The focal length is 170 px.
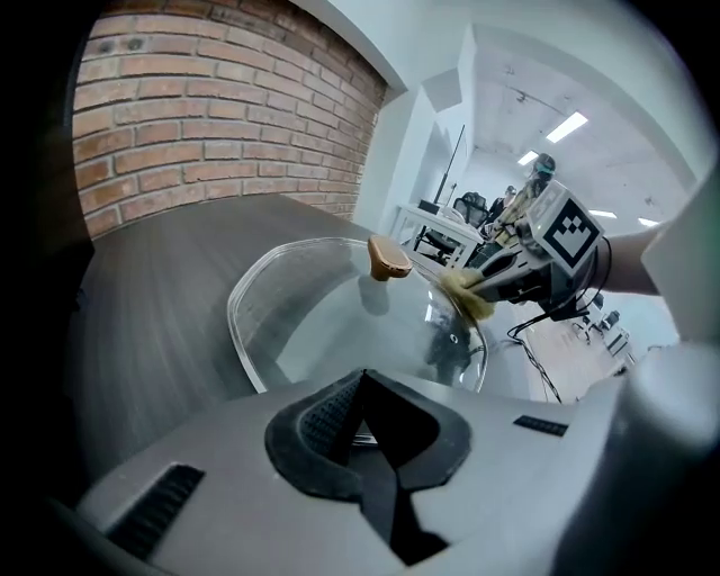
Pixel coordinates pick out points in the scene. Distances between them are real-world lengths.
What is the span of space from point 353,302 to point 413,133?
3.748 ft

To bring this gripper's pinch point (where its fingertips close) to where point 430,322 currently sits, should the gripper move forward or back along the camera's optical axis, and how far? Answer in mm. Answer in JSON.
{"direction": "forward", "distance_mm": 84}

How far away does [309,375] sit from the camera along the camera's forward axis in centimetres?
12.3

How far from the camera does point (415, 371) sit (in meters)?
0.143

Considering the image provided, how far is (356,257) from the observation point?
291mm

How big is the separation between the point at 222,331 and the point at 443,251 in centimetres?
225.1

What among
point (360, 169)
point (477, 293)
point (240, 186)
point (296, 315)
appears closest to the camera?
point (296, 315)

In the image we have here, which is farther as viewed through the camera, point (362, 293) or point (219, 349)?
point (362, 293)

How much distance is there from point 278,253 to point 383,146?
98.2cm

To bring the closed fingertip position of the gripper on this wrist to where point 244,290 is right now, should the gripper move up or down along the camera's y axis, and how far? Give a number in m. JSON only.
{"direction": "up", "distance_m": 0.048}

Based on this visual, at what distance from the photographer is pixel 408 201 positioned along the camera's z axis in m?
1.251

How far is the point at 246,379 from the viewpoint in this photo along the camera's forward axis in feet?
0.343

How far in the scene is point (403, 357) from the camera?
0.151 m

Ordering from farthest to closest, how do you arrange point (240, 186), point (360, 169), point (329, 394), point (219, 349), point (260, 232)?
point (360, 169) > point (240, 186) > point (260, 232) > point (219, 349) > point (329, 394)

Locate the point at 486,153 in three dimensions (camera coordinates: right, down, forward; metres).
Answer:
(3.588, -3.806, 3.468)

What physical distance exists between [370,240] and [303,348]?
12.9cm

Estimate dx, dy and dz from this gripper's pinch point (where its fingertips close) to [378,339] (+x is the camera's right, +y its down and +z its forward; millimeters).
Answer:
(9, -1, 51)

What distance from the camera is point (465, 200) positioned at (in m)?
2.053

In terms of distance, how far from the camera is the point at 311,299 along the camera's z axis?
0.611 feet

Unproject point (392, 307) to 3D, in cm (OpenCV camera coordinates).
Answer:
(3.7, 2.7, 20.1)

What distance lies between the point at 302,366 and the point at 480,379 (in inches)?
7.03

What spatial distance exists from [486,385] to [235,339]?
25.7cm

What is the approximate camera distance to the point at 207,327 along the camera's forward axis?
124 millimetres

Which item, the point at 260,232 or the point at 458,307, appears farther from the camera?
the point at 260,232

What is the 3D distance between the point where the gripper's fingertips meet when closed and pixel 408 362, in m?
0.056

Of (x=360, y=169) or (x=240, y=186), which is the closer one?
(x=240, y=186)

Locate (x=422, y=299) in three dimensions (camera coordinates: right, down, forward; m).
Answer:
(0.085, 0.020, 0.228)
